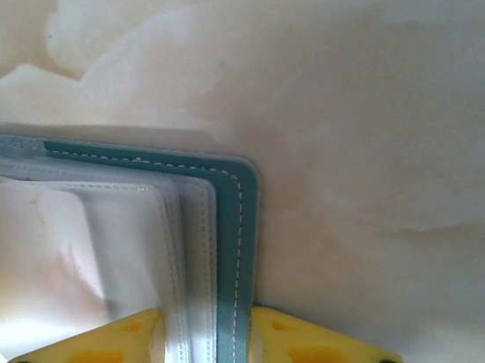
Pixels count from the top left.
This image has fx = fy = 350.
Question: Tell me how far the end effector's fingertips are from the card holder near (231, 208). (Unit: millimeters) Roughly is fine.
Answer: About 36 mm.

